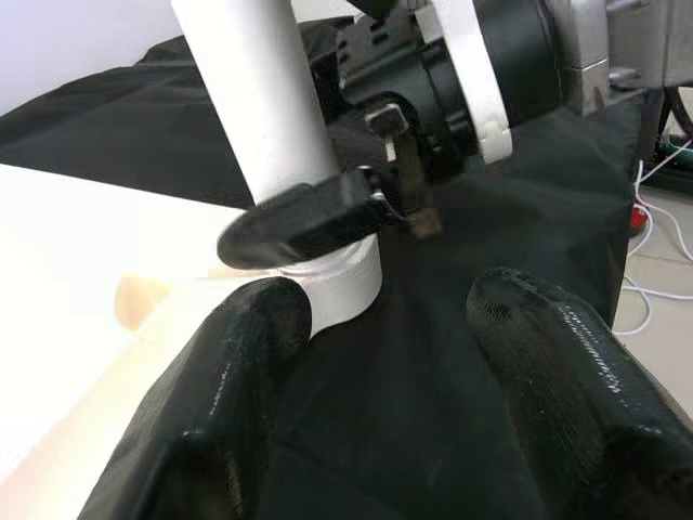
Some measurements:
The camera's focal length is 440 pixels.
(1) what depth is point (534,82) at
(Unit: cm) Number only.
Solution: 13.0
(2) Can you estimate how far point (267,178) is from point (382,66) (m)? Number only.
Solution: 0.056
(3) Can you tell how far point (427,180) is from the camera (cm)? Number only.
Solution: 14.8
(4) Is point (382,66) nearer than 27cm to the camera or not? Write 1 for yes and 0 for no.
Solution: 1
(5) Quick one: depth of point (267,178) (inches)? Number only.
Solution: 6.4
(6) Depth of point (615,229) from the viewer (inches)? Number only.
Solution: 9.4
